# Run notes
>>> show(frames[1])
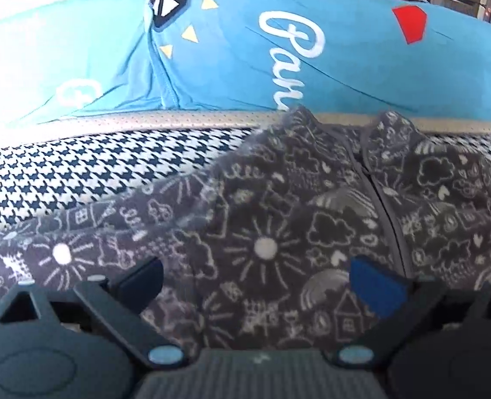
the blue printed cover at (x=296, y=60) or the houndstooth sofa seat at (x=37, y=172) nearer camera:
The houndstooth sofa seat.
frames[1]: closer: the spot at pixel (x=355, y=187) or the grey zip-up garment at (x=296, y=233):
The grey zip-up garment at (x=296, y=233).
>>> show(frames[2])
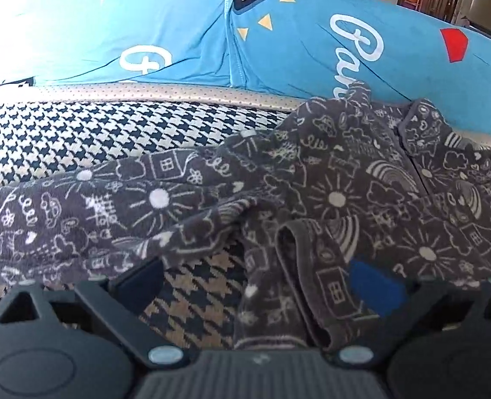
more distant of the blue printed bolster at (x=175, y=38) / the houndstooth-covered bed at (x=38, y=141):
The blue printed bolster.
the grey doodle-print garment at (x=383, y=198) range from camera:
28.2 centimeters.
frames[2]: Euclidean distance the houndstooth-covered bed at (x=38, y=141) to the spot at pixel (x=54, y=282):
20.1 centimeters.
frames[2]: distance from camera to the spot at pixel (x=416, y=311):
7.3 centimeters.
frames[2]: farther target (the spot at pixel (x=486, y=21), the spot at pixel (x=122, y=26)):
The spot at pixel (x=486, y=21).
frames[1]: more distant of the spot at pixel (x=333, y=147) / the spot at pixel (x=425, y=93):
The spot at pixel (x=425, y=93).
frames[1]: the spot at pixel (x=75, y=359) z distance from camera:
5.6 centimeters.
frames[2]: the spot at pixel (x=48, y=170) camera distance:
28.6 centimeters.
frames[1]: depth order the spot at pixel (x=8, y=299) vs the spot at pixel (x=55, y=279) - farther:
The spot at pixel (x=55, y=279).
